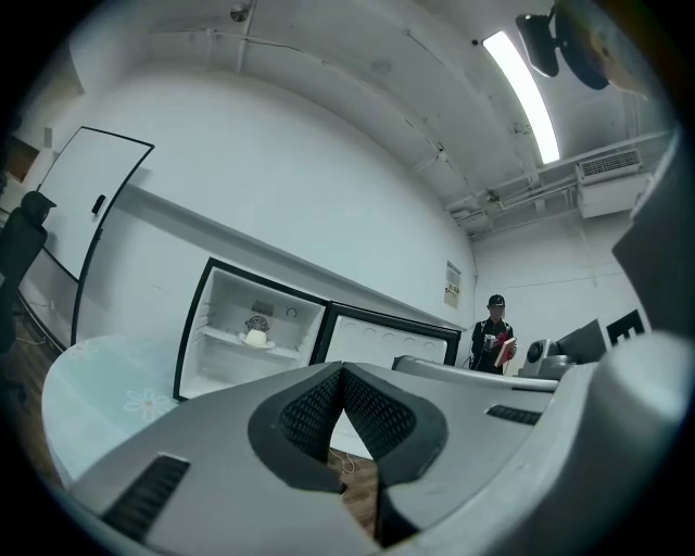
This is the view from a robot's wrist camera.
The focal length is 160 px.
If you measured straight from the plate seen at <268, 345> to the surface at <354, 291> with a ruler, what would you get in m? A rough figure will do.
0.9 m

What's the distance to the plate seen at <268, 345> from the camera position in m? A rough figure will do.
0.5 m

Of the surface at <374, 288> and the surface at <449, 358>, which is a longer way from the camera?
The surface at <374, 288>

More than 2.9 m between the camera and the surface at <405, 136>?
No

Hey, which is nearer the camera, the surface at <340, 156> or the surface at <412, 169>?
The surface at <340, 156>

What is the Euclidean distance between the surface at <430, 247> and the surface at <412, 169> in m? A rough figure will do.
1.0 m

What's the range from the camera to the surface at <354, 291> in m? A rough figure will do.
1.3 m

